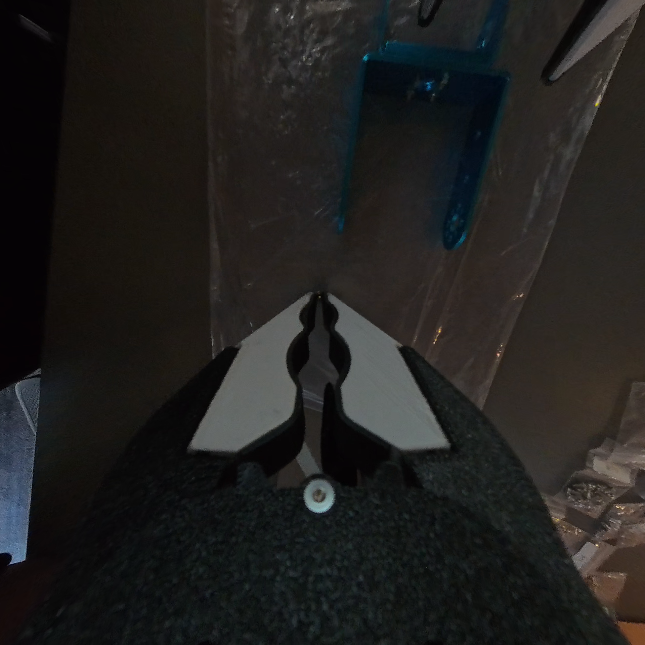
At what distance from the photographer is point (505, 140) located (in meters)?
0.13

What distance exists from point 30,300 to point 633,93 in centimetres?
32.4

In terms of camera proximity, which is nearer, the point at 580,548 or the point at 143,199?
the point at 143,199

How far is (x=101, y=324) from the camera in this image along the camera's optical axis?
16.7 centimetres

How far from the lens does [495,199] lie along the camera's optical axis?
0.448 feet

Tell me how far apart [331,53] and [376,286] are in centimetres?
10.7

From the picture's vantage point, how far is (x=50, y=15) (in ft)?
0.38

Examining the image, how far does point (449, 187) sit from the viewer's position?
0.445 ft

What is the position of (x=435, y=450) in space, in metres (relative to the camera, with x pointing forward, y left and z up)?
(0.063, -0.027, -0.030)

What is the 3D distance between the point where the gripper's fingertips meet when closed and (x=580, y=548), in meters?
0.28

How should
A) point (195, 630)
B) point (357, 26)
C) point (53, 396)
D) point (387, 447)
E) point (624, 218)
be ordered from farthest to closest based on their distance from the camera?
point (53, 396) → point (624, 218) → point (357, 26) → point (387, 447) → point (195, 630)

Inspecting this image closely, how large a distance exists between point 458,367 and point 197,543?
0.16 meters

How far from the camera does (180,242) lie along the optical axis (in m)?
0.15

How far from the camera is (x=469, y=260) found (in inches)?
5.78

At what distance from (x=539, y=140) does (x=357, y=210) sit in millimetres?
90

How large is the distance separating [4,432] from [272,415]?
72.80 inches

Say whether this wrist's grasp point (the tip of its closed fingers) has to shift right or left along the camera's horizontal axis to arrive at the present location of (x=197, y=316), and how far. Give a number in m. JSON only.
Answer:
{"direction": "left", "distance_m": 0.075}

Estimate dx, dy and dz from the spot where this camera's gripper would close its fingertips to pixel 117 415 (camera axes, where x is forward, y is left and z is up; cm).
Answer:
(3.6, 14.2, -8.0)

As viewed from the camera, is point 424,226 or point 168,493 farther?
point 424,226

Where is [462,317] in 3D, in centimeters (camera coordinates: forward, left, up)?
(15.7, -8.1, 0.3)

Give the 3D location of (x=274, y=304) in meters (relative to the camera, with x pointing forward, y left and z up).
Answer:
(0.159, 0.028, 0.011)

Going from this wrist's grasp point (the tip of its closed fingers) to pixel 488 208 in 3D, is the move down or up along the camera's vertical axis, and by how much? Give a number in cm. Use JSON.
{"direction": "up", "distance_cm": 4.3}

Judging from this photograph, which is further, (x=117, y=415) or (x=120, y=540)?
(x=117, y=415)

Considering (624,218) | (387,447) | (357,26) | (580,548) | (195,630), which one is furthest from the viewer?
(580,548)

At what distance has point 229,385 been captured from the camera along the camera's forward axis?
80mm

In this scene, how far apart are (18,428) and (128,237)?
5.538ft

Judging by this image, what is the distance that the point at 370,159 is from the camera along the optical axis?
133mm
